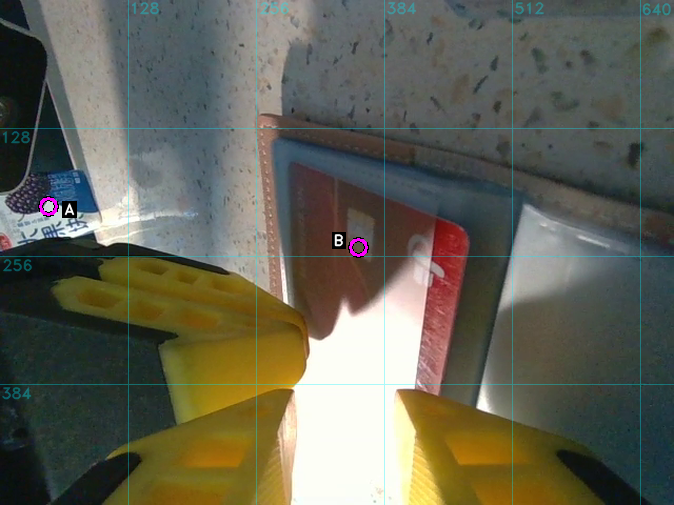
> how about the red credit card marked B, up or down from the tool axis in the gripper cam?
up
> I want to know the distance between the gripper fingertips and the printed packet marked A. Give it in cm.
43.3
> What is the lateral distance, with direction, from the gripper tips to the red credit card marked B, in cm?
right 0.3
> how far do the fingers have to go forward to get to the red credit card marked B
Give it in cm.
2.3
